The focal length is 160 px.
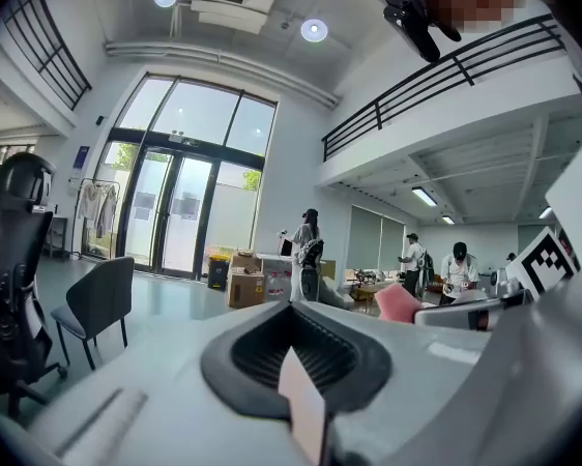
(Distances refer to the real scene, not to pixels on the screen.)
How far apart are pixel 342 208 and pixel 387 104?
7.706 ft

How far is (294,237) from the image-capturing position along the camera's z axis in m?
2.168

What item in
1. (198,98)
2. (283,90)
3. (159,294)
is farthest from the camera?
(283,90)

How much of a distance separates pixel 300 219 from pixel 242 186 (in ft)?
4.347

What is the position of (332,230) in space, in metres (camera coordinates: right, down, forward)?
(0.953, -0.055, 3.506)

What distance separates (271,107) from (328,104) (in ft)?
4.703

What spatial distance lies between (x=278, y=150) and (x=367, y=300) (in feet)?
12.331

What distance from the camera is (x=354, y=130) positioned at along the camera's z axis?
251.9 centimetres

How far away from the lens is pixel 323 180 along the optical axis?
3021 millimetres

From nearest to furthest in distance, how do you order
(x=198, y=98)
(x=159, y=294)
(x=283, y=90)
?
(x=159, y=294), (x=198, y=98), (x=283, y=90)

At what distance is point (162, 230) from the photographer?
7.570 ft

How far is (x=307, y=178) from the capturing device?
3228mm

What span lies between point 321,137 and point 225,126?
2223 mm

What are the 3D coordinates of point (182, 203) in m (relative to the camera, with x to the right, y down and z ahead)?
(-1.959, -0.522, 2.476)

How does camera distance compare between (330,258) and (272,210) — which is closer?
(272,210)

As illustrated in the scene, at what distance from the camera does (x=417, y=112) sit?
1335 mm

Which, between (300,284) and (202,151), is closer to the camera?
(300,284)

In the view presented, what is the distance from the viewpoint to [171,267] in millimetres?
2387

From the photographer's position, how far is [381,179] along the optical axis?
288.9cm

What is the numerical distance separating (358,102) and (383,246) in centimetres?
400.3

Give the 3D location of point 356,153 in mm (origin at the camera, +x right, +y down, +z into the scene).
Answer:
(1072, -1277, 2268)

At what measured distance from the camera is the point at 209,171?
8.743 feet

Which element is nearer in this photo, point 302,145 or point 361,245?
point 302,145
